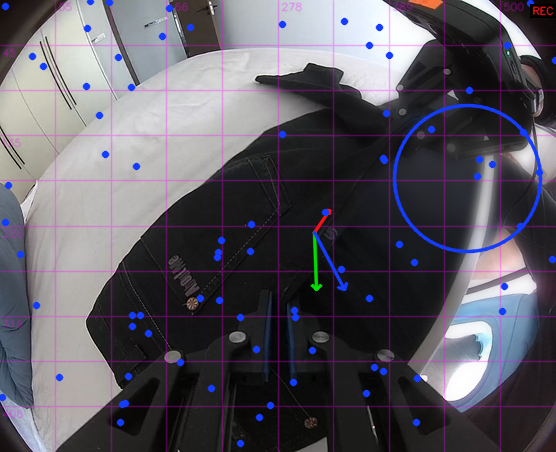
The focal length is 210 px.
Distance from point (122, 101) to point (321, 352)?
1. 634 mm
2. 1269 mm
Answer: 2. 1269 mm
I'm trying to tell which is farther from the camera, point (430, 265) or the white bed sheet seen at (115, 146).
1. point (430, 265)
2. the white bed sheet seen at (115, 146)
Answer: 2. the white bed sheet seen at (115, 146)
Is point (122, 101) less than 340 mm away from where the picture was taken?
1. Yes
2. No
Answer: 2. No
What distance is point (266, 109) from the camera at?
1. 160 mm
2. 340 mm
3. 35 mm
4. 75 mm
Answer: 2. 340 mm
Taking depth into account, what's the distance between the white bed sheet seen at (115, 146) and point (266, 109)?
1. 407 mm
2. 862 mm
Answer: 1. 407 mm
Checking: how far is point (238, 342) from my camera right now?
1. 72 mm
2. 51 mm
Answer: 1. 72 mm
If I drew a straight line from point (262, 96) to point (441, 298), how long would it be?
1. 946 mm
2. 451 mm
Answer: 2. 451 mm
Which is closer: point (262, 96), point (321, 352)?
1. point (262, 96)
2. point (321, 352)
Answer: 2. point (321, 352)
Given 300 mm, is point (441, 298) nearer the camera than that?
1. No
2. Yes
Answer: 2. Yes
